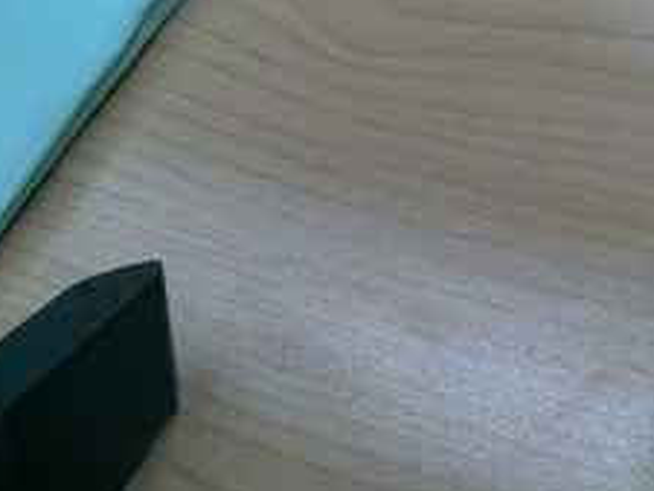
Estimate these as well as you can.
(1) From where this photo was taken, how far away is the point at (588,82)?
Solution: Approx. 12.2 centimetres.
(2) The point at (460,71) or the point at (417,480): which one is farther away from the camera?
Solution: The point at (460,71).
(3) Say whether the point at (146,294) sits closer to the lens than the point at (263,294) does.
Solution: Yes.
(4) distance from camera to the point at (638,158)?
Solution: Approx. 11.2 centimetres.
(5) Determine whether the point at (420,225) is located at a distance greater than 20 centimetres from the camera.
Solution: No.
